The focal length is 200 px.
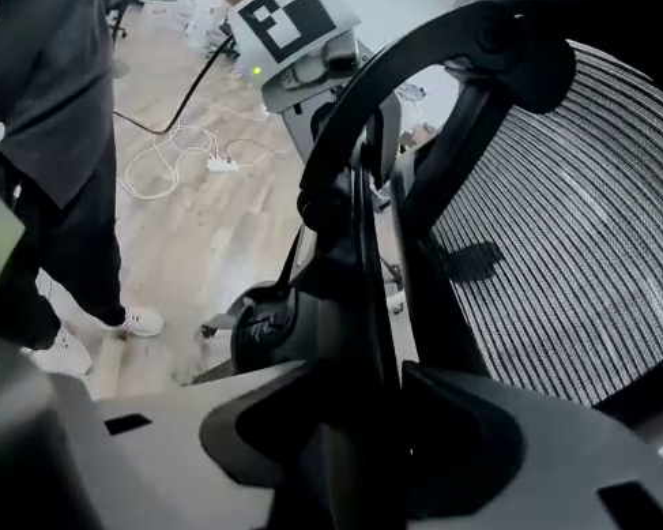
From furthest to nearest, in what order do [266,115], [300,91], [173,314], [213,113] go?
[266,115]
[213,113]
[173,314]
[300,91]

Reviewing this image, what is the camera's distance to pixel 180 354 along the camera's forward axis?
709 millimetres

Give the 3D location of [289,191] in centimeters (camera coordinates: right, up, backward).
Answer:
(-33.3, 56.3, -154.7)

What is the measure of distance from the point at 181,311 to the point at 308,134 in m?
0.919

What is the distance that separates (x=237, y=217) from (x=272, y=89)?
1.140 meters

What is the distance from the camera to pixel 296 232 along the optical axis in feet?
4.598

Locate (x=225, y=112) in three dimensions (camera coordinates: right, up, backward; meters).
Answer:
(-0.927, 1.257, -1.435)

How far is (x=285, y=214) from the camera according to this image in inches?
55.75

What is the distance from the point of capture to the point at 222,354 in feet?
2.676

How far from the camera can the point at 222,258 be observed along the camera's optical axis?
1.007 meters

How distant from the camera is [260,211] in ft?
4.226

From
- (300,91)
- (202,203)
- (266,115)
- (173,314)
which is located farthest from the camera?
(266,115)

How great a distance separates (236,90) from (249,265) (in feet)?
6.228

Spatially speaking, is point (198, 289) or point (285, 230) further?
point (285, 230)

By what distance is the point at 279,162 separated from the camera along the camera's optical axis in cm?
162.0

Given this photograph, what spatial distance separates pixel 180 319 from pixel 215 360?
22.3 cm

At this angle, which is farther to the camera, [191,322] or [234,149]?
[234,149]

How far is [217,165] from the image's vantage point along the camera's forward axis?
3.942 ft

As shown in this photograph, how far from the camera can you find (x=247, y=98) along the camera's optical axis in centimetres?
170.4

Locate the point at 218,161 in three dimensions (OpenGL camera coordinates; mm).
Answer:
(-757, 669, -1219)

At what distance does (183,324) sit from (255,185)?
973 millimetres

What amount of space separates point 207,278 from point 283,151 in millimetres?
1341

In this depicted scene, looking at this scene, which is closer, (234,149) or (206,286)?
(206,286)
